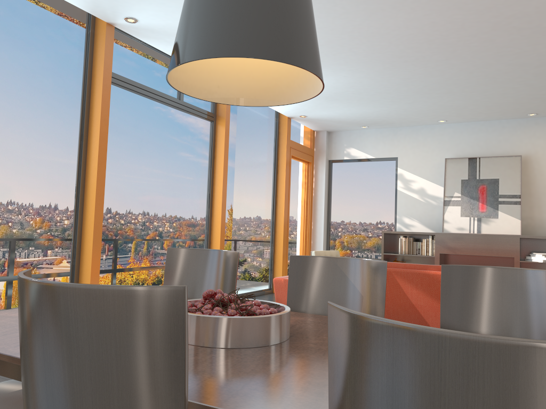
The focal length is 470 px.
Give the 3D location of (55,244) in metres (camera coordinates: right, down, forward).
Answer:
(-2.08, 0.42, 4.52)

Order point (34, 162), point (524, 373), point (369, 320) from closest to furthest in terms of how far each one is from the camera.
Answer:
point (524, 373) → point (369, 320) → point (34, 162)

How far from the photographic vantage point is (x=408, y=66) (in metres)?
5.76

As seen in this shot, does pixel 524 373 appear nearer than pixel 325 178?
Yes

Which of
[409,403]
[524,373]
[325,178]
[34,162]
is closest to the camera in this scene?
[524,373]

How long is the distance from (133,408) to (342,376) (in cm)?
42

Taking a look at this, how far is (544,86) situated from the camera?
6.31 m

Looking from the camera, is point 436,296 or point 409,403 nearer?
point 409,403

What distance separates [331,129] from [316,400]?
858 centimetres

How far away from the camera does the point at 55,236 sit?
4.52 metres

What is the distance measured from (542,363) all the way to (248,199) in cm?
719

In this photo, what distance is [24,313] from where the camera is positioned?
37.8 inches

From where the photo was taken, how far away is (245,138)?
298 inches

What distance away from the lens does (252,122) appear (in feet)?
25.5

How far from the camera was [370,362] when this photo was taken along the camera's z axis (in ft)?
2.12

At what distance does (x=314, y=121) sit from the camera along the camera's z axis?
28.7ft

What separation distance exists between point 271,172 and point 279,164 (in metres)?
0.25

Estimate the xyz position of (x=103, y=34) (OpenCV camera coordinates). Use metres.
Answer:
(-1.73, -1.70, 4.83)

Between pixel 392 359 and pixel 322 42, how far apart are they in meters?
4.93

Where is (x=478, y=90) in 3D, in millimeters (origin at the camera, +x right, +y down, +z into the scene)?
(2849, -1532, 6571)

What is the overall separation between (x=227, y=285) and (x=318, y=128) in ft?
23.4

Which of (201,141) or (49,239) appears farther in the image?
(201,141)

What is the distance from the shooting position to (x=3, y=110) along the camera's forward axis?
407 cm
